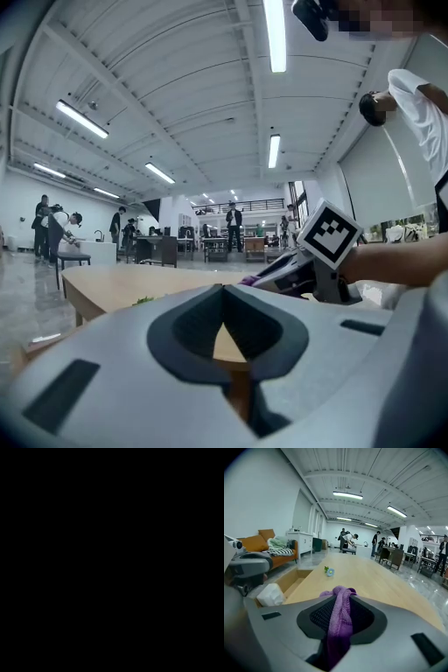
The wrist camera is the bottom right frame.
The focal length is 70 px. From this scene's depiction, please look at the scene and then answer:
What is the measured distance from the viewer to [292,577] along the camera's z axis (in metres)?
0.399

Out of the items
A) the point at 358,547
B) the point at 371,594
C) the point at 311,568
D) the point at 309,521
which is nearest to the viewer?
the point at 371,594

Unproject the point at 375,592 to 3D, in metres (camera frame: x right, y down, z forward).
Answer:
(0.138, 0.116, 0.193)

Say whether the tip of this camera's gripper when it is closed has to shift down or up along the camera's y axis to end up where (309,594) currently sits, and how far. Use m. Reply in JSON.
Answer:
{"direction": "down", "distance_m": 0.040}

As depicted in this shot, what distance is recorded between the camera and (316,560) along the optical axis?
1.970 m

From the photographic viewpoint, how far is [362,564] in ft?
1.669

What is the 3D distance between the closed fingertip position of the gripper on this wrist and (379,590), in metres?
0.191

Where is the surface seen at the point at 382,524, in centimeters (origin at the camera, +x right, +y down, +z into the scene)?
(370.2, -292.9, 424.6)

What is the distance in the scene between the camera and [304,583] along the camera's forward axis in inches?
8.42

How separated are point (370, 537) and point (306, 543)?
15.478 ft

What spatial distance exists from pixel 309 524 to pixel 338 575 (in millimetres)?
3792

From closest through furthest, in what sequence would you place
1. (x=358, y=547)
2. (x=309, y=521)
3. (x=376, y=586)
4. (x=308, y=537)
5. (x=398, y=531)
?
1. (x=376, y=586)
2. (x=308, y=537)
3. (x=358, y=547)
4. (x=309, y=521)
5. (x=398, y=531)

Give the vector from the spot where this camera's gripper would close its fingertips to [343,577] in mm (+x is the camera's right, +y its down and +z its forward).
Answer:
(26, 20, 180)

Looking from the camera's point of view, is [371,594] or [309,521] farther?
[309,521]

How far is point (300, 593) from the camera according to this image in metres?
0.166

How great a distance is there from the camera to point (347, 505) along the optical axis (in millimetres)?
3269

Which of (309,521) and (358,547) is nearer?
(358,547)

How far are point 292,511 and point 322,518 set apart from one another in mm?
3233

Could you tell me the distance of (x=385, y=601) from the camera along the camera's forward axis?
0.147 metres

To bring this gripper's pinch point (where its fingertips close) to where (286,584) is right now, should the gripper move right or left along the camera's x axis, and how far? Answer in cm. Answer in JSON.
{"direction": "left", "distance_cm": 30.1}

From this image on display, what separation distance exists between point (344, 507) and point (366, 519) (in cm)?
200.8

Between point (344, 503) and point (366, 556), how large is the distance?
2.914 m

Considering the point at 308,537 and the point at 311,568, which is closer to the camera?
the point at 311,568

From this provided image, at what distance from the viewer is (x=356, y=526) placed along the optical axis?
4723mm

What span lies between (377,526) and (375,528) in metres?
0.282

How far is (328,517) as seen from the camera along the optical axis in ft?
16.085

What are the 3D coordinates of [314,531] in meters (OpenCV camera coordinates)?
(-1.394, -1.786, 3.993)
